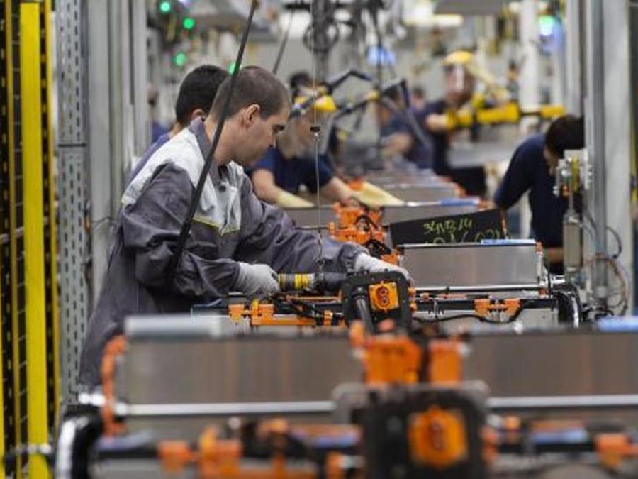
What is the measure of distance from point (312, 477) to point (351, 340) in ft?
1.84

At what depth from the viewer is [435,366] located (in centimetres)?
543

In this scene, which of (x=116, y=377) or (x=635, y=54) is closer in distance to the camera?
(x=116, y=377)

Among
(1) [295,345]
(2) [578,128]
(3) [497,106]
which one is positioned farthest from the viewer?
(3) [497,106]

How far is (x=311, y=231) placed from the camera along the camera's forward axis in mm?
11604

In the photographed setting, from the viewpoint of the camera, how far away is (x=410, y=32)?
1750 inches

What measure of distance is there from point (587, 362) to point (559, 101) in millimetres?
19176

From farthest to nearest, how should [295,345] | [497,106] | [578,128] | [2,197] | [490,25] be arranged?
[490,25], [497,106], [578,128], [2,197], [295,345]

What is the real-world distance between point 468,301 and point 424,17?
26499mm

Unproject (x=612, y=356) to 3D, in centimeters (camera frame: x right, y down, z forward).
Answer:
(54, 21, 588)

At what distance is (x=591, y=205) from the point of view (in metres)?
15.6

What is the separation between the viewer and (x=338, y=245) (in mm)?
10328

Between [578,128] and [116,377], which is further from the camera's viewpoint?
[578,128]

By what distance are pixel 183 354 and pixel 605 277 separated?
10.0 m

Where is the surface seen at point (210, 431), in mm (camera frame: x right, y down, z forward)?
(-183, 325, 5427)

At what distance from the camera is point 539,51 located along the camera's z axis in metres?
29.9

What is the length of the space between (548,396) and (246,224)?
453 centimetres

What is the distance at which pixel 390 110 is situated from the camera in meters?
24.1

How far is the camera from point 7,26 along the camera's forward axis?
465 inches

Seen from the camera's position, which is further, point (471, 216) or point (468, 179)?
point (468, 179)

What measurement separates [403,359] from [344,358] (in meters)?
0.41

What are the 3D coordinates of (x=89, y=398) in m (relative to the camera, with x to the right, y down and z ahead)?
(-0.45, 0.31, 6.31)

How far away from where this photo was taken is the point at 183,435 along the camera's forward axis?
5.76m
